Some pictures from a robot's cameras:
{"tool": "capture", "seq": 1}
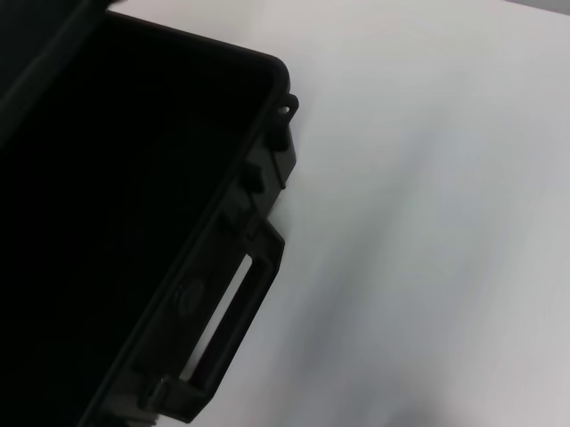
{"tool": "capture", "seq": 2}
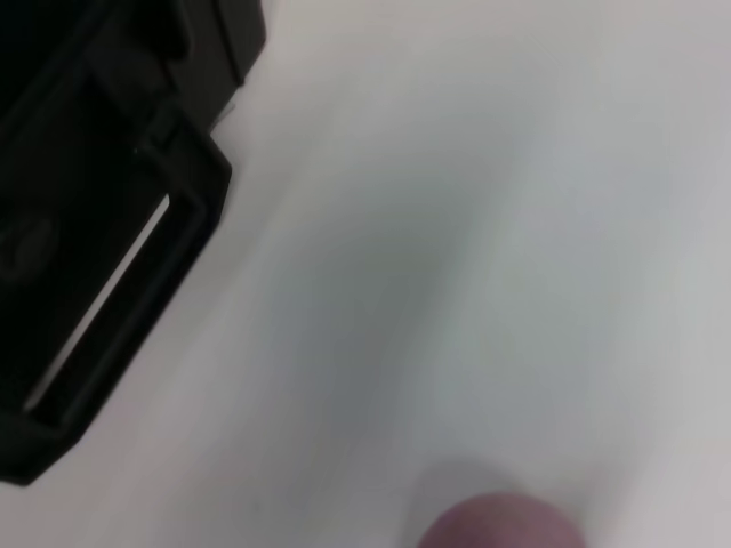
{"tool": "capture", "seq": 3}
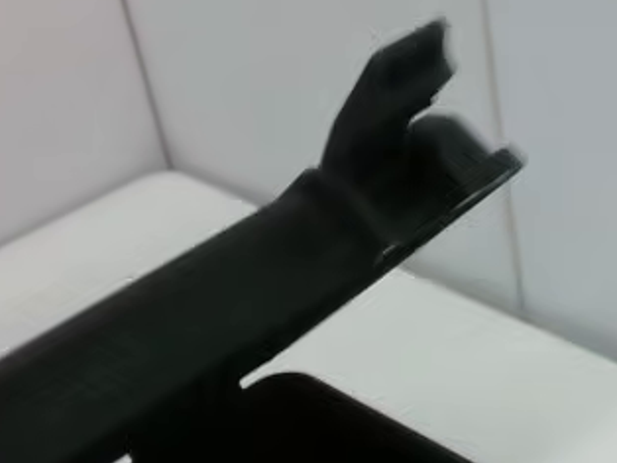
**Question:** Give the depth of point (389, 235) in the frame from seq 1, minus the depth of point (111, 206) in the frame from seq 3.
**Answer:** -0.662 m

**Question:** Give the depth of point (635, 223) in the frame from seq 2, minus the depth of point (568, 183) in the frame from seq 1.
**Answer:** -0.091 m

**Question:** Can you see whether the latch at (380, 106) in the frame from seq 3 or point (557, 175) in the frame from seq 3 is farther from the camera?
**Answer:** point (557, 175) in the frame from seq 3

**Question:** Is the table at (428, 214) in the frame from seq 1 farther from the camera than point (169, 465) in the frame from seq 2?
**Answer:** yes

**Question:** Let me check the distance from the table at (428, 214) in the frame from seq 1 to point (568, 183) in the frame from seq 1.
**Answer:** around 0.090 m

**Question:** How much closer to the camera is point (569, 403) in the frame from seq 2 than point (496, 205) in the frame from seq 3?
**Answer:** 0.448 m

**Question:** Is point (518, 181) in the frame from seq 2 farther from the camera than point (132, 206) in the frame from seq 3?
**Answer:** no

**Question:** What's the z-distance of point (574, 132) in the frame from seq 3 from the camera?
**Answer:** around 0.615 m

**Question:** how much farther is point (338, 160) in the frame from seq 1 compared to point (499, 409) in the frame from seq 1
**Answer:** around 0.065 m

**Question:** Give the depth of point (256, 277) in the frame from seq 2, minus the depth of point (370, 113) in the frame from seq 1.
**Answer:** -0.129 m

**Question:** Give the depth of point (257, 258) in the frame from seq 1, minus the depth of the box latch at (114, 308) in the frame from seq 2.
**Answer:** 0.099 m

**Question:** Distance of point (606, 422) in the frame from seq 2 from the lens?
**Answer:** around 0.247 m

